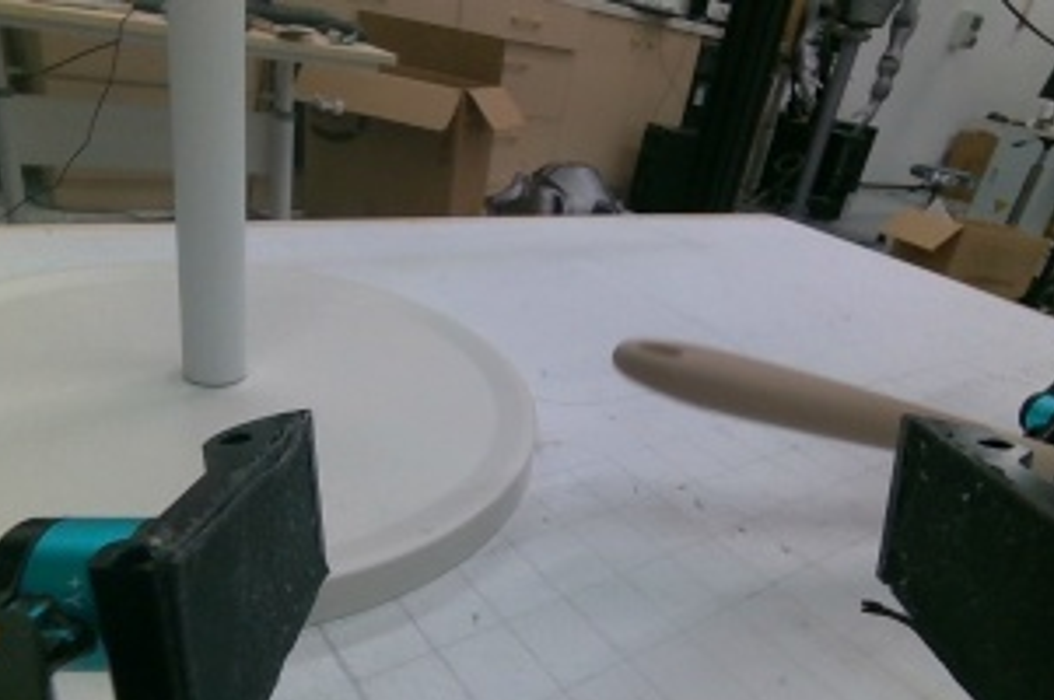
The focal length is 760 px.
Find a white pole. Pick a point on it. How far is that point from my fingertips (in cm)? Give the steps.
Where the fingertips would meet: pixel (593, 470), depth ~ 11.4 cm
White pole: pixel (211, 285), depth ~ 22.3 cm
Forward = object depth - fingertip depth = 22.3 - 11.4 = 10.9 cm
Right of the fingertips ~ -10.3 cm
Down from the fingertips ~ -4.7 cm
Straight-line distance = sqrt(forward**2 + right**2 + down**2) = sqrt(10.9**2 + (-10.3)**2 + (-4.7)**2) = 15.7 cm
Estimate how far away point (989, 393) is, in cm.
38.7
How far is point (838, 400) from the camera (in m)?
0.219
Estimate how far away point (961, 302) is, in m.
0.547
